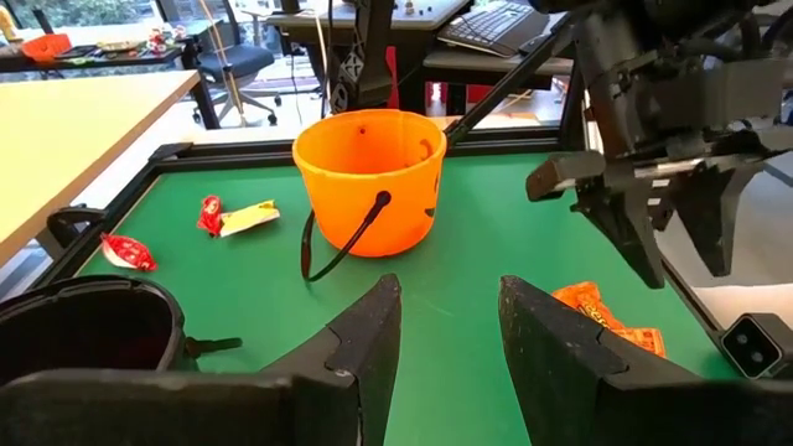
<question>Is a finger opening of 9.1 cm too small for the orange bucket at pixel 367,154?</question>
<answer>yes</answer>
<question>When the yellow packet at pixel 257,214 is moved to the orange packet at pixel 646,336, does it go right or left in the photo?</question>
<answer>right</answer>
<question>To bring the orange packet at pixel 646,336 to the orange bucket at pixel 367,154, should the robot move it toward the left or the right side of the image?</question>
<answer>left</answer>
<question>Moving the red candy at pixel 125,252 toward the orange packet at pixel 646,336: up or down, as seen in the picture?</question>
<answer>down</answer>
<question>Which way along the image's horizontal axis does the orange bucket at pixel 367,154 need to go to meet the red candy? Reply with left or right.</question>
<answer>left</answer>
